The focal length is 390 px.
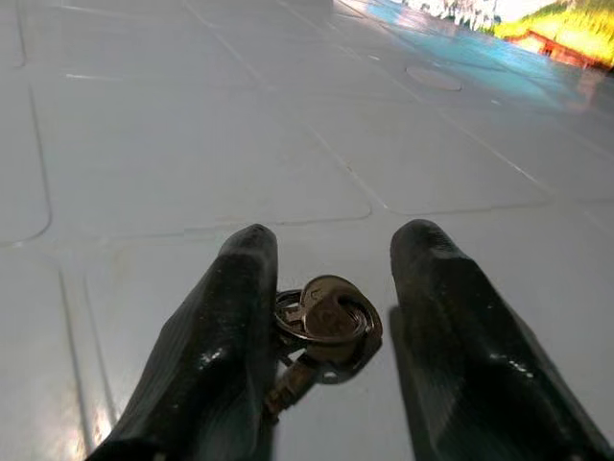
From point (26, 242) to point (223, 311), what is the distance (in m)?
0.073

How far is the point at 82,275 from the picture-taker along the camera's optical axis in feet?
0.333

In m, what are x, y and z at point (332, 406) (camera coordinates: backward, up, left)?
(-0.088, -0.041, -0.006)

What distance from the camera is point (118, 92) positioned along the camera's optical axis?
178 mm

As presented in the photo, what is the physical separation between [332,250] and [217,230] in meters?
0.037

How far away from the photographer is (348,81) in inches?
10.54

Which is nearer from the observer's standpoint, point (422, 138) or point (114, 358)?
point (114, 358)

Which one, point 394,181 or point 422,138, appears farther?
point 422,138

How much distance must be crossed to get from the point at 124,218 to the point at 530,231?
0.531 ft

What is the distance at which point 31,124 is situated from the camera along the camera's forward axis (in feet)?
0.477

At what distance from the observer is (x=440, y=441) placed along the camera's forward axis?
81 mm

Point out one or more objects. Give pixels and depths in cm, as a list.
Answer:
- keys (322, 322): 9.7 cm

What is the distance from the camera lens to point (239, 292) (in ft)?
0.237

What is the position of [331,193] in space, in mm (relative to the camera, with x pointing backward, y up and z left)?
(-156, 14, -10)

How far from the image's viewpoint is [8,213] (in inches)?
4.38

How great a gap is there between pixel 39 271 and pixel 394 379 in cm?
9.4

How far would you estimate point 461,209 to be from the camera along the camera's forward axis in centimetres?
16.9
